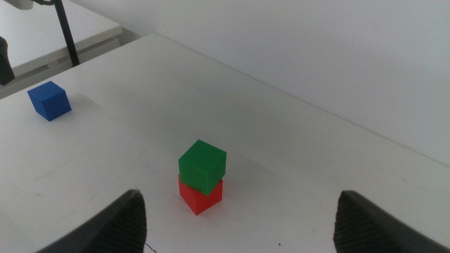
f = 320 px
Tell me the sideways offset of the green cube at pixel (x=202, y=161) relative to the end effector. Answer in millimetres. No need to be exact. Tell me briefly.
Looks like 40 millimetres to the left.
Compute the depth of the green cube at pixel (x=202, y=161) in camera coordinates. Answer in millimetres. No need to be exact. Tell me briefly.
Depth: 448 millimetres.
